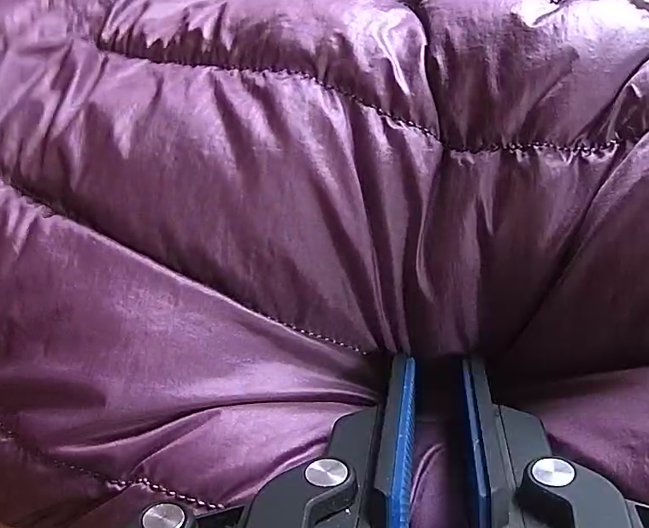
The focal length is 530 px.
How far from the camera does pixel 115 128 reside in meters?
0.123

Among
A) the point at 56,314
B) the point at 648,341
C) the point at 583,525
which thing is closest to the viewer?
the point at 583,525

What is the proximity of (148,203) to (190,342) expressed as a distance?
33 millimetres

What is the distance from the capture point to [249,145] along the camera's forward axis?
11.6cm

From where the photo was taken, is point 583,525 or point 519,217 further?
point 519,217

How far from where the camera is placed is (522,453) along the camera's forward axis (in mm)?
85

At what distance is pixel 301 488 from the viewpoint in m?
0.079

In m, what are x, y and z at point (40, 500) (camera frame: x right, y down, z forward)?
(-0.073, 0.057, 0.106)

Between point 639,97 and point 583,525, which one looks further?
point 639,97

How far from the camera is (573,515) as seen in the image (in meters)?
0.065

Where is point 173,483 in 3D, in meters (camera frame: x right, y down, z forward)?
(-0.033, 0.044, 0.098)

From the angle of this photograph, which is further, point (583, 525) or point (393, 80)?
point (393, 80)

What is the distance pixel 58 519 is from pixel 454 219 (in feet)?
0.384

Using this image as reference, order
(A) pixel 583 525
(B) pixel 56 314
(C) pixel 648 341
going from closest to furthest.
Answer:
(A) pixel 583 525
(C) pixel 648 341
(B) pixel 56 314

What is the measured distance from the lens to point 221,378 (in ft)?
0.362

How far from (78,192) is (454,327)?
0.097m

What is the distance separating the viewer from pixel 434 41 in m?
0.124

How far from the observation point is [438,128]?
0.116 metres

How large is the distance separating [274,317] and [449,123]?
0.193 ft

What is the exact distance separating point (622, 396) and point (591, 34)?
0.296 ft

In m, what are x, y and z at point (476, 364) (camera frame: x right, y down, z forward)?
(0.033, 0.022, 0.110)

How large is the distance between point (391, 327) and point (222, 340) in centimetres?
3.7

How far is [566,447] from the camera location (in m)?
0.092
